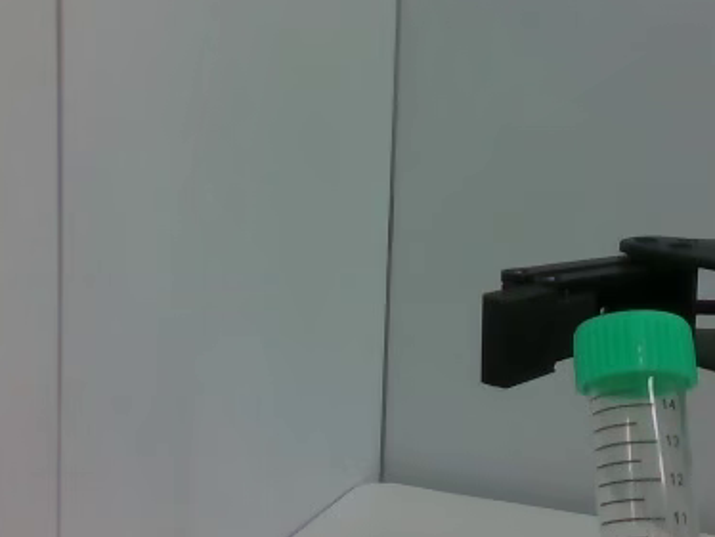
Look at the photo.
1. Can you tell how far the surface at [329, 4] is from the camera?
About 72.6 centimetres
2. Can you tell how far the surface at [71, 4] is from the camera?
About 48.7 centimetres
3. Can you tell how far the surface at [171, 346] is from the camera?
About 58.9 centimetres
